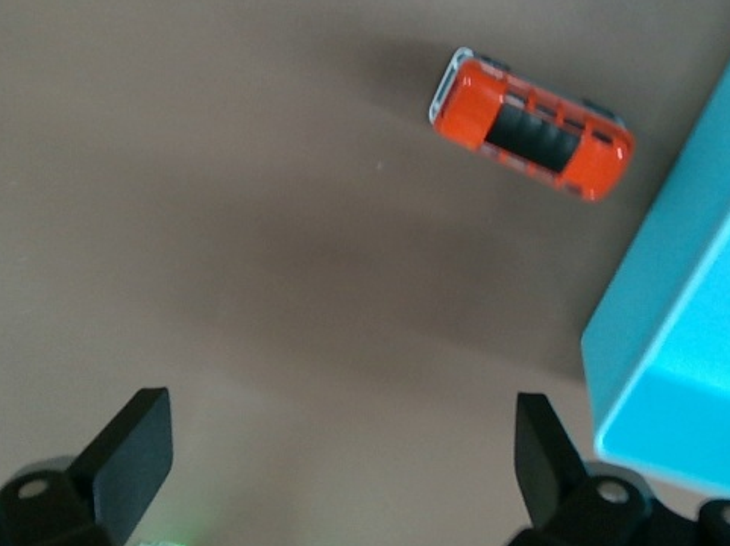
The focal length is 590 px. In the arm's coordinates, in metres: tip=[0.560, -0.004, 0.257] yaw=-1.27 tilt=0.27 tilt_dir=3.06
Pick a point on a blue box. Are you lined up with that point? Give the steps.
Blue box: pixel (726, 338)
Spot straight below the gripper: (405, 146)
Offset right in the picture ≈ 0.241 m
Offset up in the picture ≈ -0.145 m
Picture right, in the arm's axes = (cos(yaw), sin(yaw)) = (cos(-1.27), sin(-1.27)) = (0.296, -0.955)
Picture up, in the arm's axes = (-sin(yaw), cos(yaw)) = (0.955, 0.296)
Move = offset right × picture right + offset up × picture up = 0.241 × (0.296, -0.955) + (-0.145) × (0.955, 0.296) = (-0.067, -0.273) m
Goal = tip + move = (0.560, -0.004) + (-0.067, -0.273) = (0.493, -0.277) m
Distance to move = √((-0.067)² + (-0.273)²) = 0.281 m
Lined up (within 0.02 m)? 0.281 ≥ 0.02, so no
